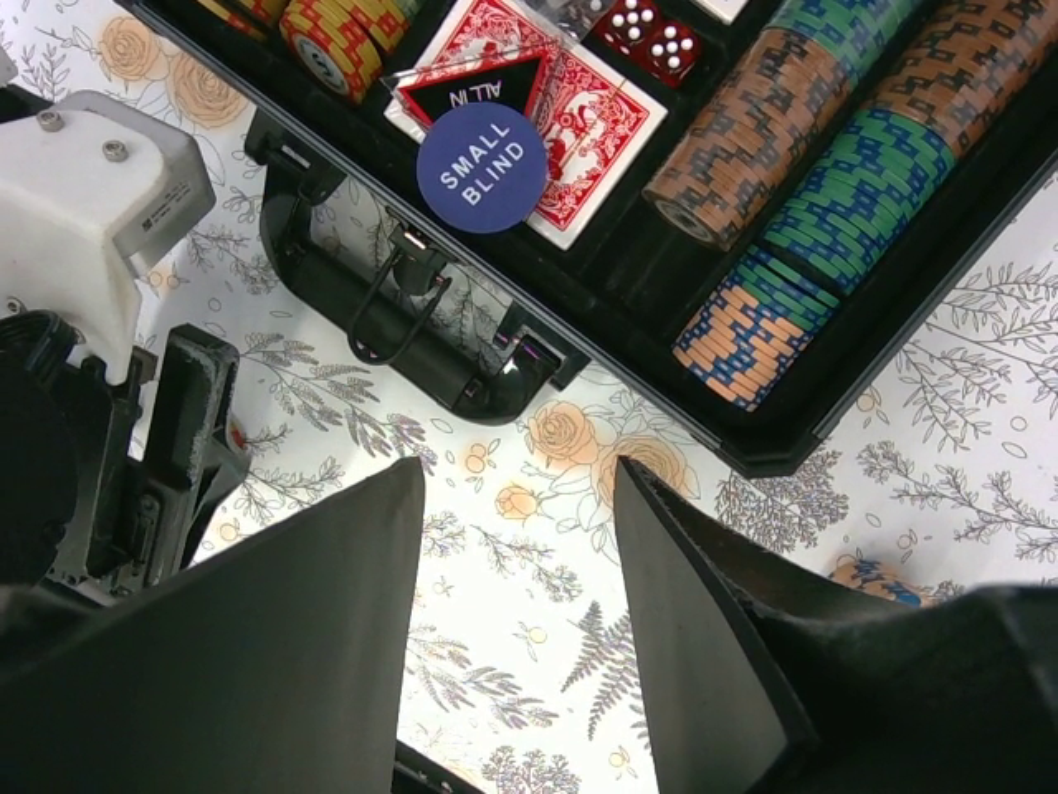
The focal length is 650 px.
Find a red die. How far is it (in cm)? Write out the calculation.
Position in the image: (670, 50)
Edges: (651, 36), (689, 65)
Span in pixels = √((689 − 651)² + (65 − 36)²) = 48 px
Real span ≈ 1.8 cm
Distance from the camera = focal length × real span / span in pixels = 650 × 1.8 / 48 = 24.4 cm
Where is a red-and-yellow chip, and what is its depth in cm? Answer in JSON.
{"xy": [328, 42], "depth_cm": 23.4}
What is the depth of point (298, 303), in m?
0.297
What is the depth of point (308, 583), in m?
0.081
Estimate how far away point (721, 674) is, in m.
0.070
